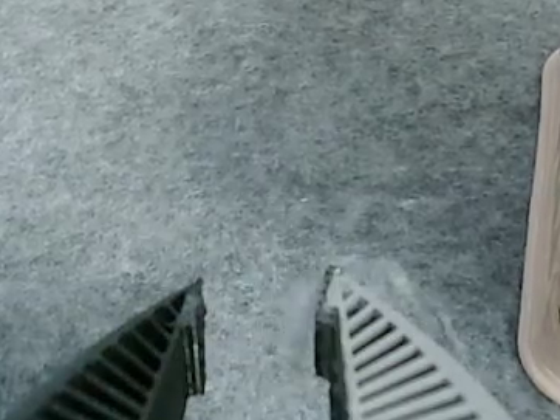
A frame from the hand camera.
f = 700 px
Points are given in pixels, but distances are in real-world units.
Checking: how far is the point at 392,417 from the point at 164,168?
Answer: Just about 18.2 cm.
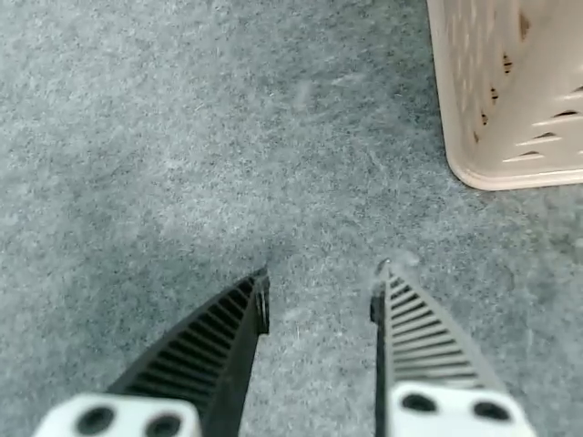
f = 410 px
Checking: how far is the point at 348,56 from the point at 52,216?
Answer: Just about 18.3 cm.
